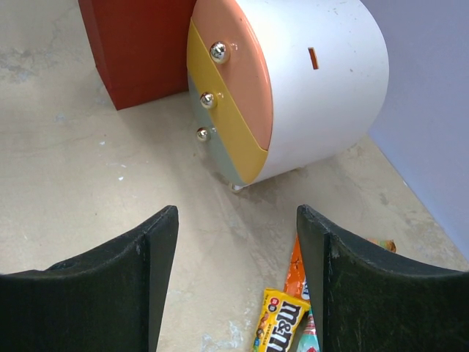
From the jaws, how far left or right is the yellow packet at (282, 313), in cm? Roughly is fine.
6 centimetres right
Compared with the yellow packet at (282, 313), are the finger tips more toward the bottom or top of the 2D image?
top
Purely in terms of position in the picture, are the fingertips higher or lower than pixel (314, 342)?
higher
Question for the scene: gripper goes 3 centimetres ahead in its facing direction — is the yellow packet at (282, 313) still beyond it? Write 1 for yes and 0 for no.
0
